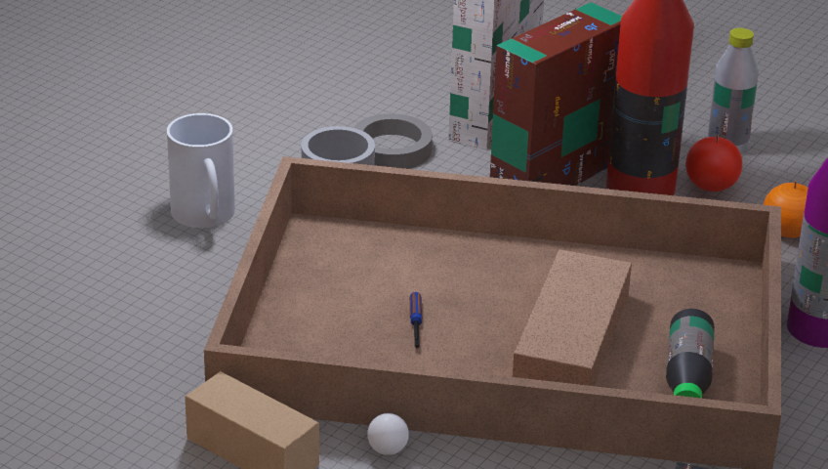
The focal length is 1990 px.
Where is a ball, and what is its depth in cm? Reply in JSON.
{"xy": [388, 434], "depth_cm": 204.0}
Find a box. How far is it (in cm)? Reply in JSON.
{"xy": [556, 99], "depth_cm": 240.8}
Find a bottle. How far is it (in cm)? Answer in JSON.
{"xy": [690, 353], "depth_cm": 214.0}
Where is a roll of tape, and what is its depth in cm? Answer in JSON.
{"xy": [403, 129], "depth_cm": 260.6}
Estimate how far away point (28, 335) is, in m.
2.23
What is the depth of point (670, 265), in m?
2.37
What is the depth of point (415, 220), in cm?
242.2
